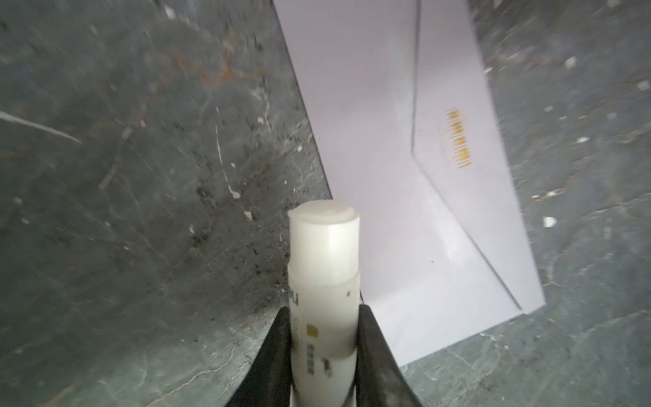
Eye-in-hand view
the spot at pixel [292, 29] depth from viewpoint ... 12.5 centimeters
point-to-point distance the uncapped white glue stick @ [324, 246]–the spot at pixel [372, 391] ... 4.0 centimeters
depth at the uncapped white glue stick @ [324, 246] ... 6.8 centimeters
distance camera to the spot at pixel [360, 300] ... 13.0 centimeters
depth separation the spot at pixel [372, 391] to the spot at pixel [76, 344] ... 5.2 centimeters
measured depth of the spot at pixel [188, 189] ... 12.1 centimeters
camera depth of the spot at pixel [276, 97] ... 12.5 centimeters
